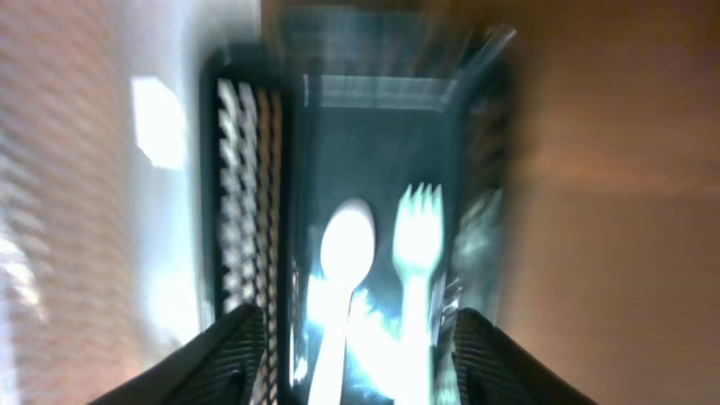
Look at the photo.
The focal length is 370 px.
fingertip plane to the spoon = 13.1 centimeters
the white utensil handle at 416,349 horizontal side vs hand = Right
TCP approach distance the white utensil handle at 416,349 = 10.7 centimeters
